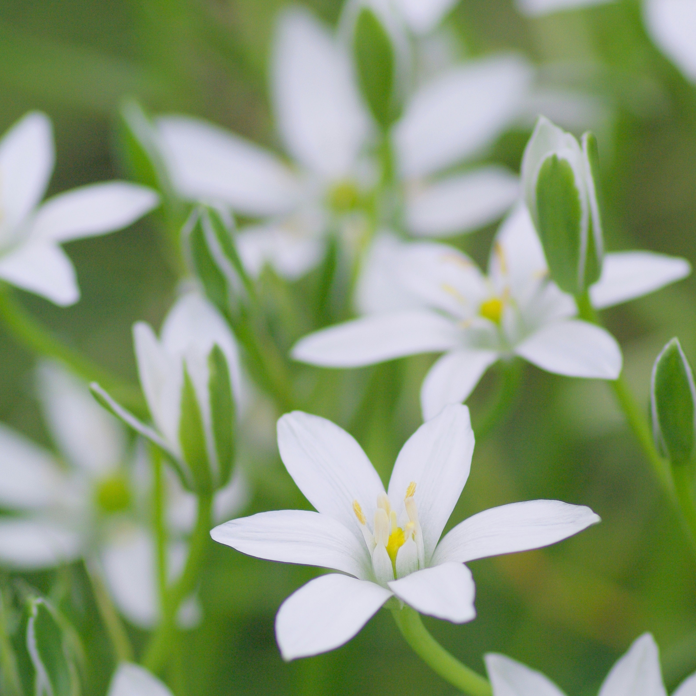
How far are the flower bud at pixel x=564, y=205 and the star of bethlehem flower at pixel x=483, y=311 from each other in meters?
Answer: 0.02 m
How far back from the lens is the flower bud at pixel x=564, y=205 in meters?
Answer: 0.18 m
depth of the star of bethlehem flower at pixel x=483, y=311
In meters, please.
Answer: 0.20 m
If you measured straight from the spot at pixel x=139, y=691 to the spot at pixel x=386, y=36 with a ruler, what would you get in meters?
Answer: 0.08 m
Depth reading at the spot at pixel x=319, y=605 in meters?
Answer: 0.16 m
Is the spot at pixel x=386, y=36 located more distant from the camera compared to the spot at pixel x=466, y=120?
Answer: no
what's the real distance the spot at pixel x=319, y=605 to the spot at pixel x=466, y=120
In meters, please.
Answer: 0.11 m
